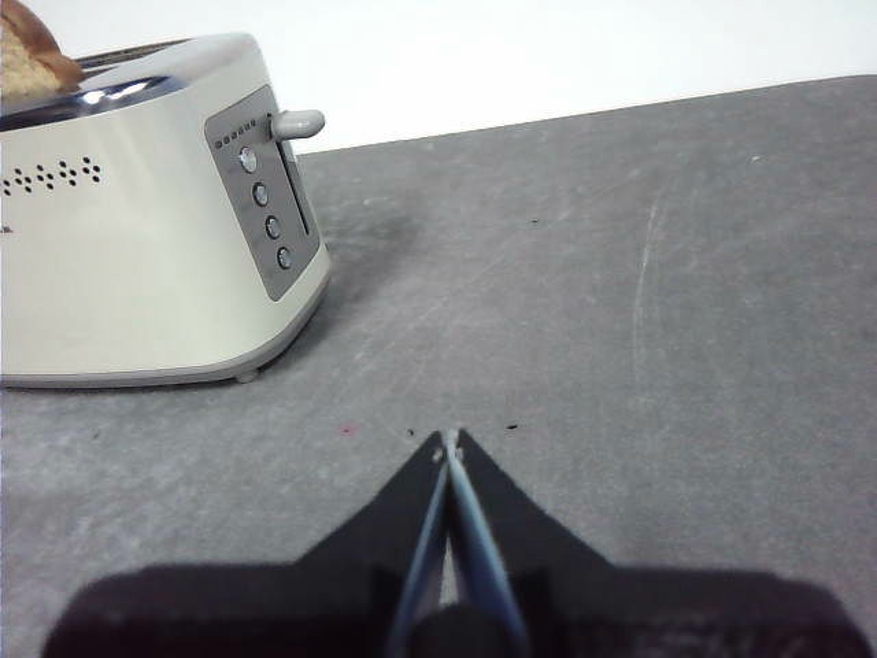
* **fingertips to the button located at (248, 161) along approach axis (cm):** 25.2
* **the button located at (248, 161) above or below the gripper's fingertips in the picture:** above
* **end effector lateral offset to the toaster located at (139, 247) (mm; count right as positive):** -160
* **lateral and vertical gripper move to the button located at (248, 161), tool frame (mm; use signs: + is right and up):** (-112, 33)
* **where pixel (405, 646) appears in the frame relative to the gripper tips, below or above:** below
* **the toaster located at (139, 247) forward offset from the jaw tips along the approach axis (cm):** 20.9
